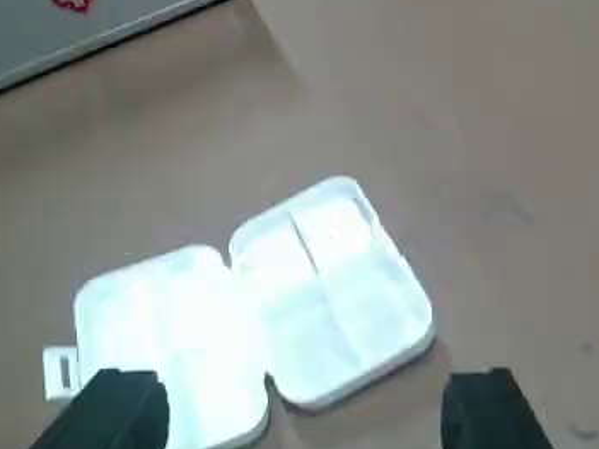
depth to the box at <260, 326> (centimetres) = 31
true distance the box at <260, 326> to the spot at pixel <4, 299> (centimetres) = 17
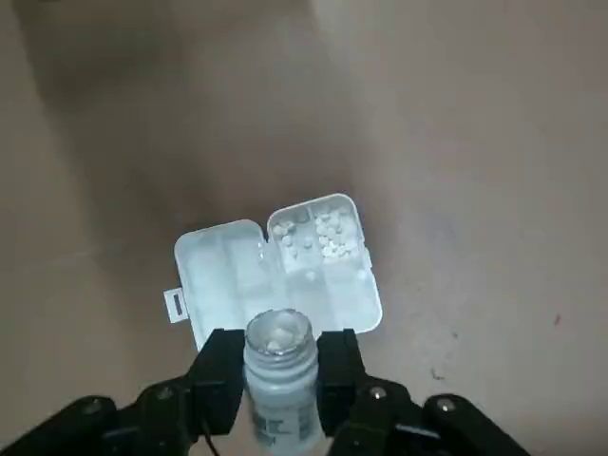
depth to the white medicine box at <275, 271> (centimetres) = 30
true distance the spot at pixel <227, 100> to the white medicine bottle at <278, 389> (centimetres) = 27
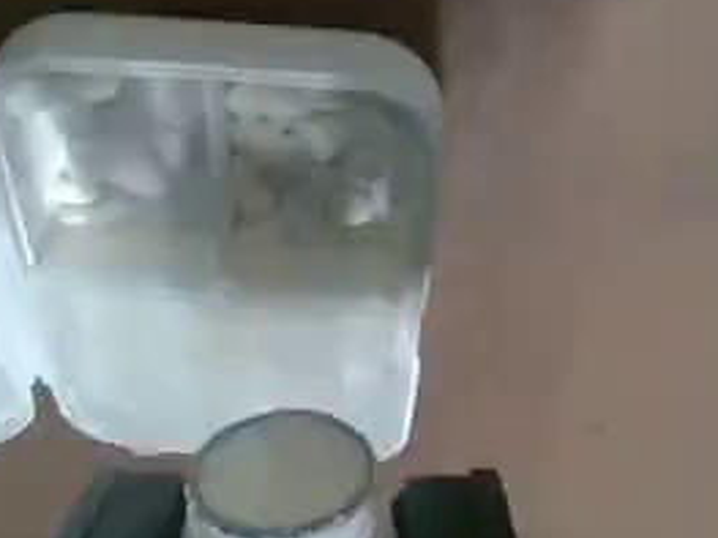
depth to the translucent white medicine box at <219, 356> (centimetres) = 21
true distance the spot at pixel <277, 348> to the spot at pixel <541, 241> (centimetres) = 6
